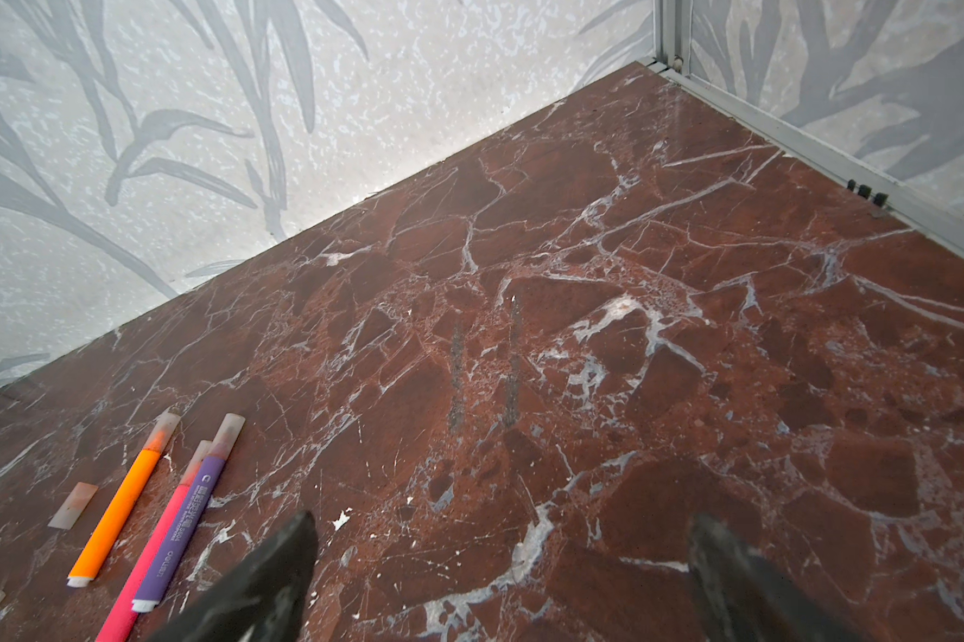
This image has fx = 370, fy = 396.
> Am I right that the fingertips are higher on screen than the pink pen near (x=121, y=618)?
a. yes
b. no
a. yes
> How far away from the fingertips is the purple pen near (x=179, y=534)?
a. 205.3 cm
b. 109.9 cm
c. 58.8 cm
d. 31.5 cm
d. 31.5 cm
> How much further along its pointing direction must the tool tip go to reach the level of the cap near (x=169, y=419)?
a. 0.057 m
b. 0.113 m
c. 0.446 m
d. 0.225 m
d. 0.225 m
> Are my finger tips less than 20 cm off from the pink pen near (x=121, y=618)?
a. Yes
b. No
b. No
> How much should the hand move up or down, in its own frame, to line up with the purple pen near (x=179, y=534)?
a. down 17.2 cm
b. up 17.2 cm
a. down 17.2 cm
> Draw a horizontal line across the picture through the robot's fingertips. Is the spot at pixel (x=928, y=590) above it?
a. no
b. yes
a. no
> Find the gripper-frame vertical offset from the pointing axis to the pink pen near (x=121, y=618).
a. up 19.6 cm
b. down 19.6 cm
b. down 19.6 cm
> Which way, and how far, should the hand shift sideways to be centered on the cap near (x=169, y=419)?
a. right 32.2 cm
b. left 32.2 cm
b. left 32.2 cm
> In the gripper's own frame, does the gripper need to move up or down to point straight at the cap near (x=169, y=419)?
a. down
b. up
a. down
